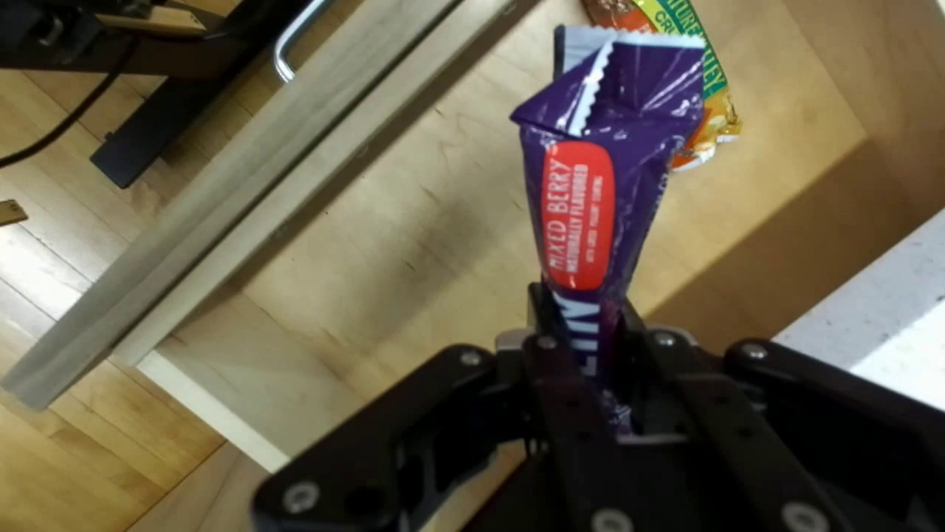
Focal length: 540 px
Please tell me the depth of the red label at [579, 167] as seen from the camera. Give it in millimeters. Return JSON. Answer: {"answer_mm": 120}
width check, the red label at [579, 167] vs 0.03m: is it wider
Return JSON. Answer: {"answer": false}
